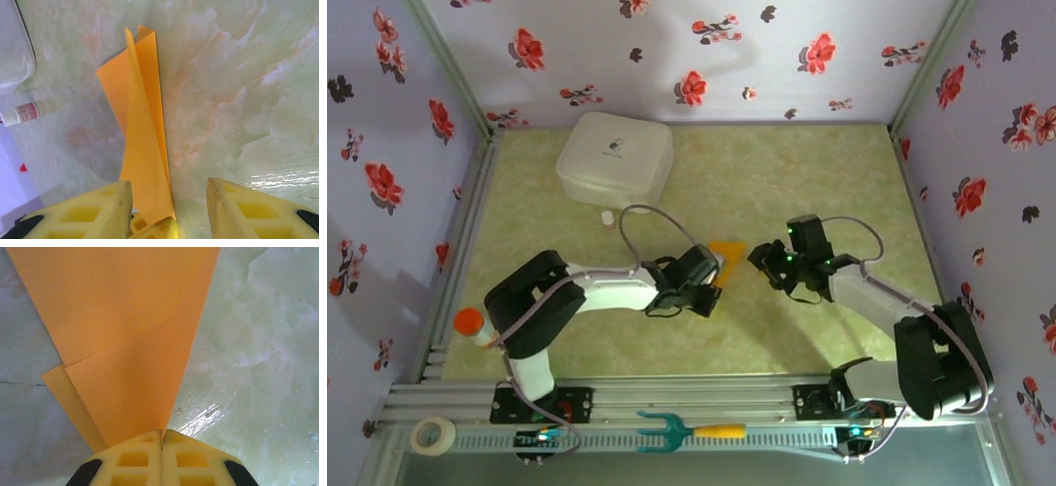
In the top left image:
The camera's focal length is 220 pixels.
Euclidean distance to the paper plane at (142, 138) from fingertips: 8.8cm
